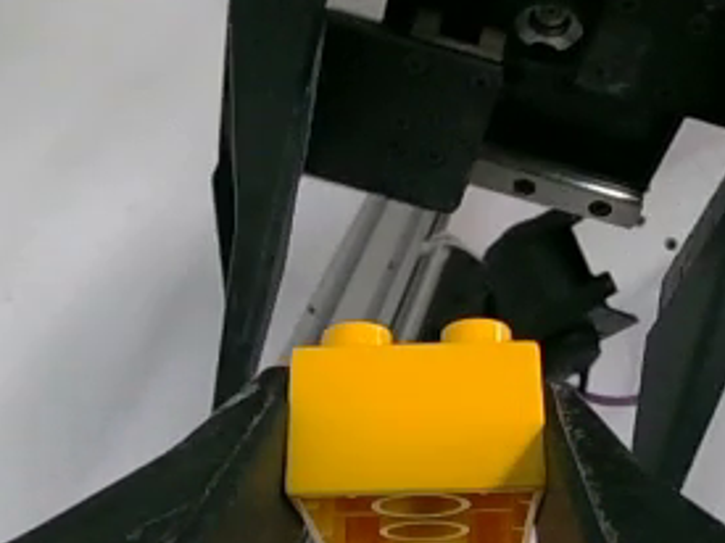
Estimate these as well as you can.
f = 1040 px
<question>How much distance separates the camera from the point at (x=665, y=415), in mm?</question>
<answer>The point at (x=665, y=415) sits about 214 mm away.</answer>
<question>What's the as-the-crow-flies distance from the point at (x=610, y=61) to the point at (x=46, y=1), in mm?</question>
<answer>~510 mm</answer>
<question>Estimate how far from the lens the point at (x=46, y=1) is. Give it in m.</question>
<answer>I'd estimate 0.653 m.</answer>
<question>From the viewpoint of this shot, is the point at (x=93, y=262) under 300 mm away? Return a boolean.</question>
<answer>False</answer>
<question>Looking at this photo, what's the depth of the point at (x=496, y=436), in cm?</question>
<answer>That's 12.6 cm.</answer>
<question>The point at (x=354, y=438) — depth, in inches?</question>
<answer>5.0 in from the camera.</answer>
